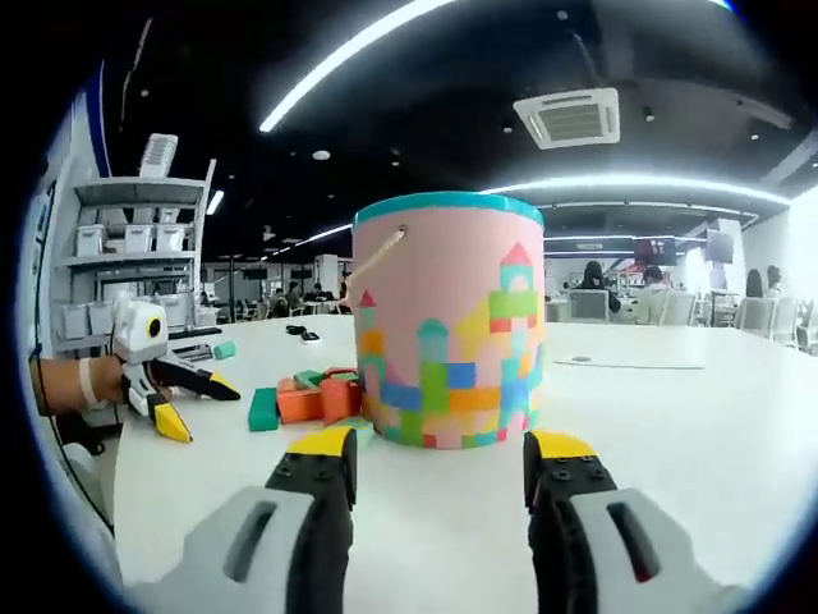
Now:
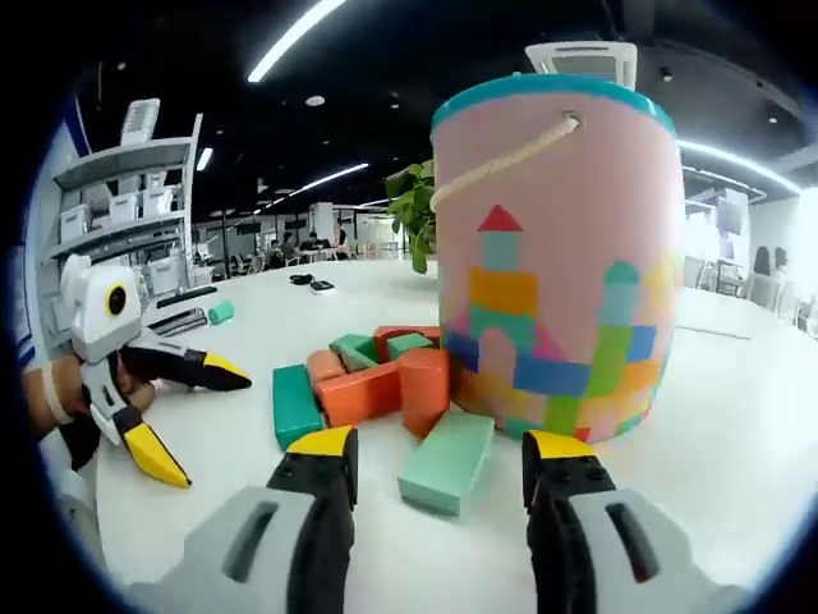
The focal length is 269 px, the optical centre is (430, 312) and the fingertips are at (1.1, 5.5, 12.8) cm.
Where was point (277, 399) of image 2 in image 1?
[254, 406]
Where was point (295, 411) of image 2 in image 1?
[264, 414]
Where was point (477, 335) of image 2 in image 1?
[364, 370]
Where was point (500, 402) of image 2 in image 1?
[376, 412]
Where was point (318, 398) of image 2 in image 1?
[278, 406]
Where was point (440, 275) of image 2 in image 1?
[355, 332]
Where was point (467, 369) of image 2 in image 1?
[363, 392]
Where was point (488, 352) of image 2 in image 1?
[368, 381]
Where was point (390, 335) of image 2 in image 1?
[334, 372]
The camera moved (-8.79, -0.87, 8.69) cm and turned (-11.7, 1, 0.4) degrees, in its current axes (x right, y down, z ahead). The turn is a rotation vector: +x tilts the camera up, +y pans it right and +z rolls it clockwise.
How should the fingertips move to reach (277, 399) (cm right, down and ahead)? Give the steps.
Match in image 1: (254, 406)
Lens distortion: too large to triangulate
Depth by eye ≈ 15.3 cm
Right of the camera ≈ -10.2 cm
Down from the camera ≈ 5.9 cm
Offset = (right, down, depth) - fingertips = (-10.2, 5.9, 15.3) - (1.1, 5.5, 12.8) = (-11.3, 0.4, 2.5) cm
Between the fingers? no
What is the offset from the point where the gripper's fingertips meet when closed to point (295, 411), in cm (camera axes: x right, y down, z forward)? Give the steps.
Match in image 1: (264, 414)
Lens distortion: too large to triangulate
Depth by eye ≈ 14.3 cm
Right of the camera ≈ -8.3 cm
Down from the camera ≈ 6.1 cm
Offset = (right, down, depth) - fingertips = (-8.3, 6.1, 14.3) - (1.1, 5.5, 12.8) = (-9.4, 0.6, 1.5) cm
Between the fingers? no
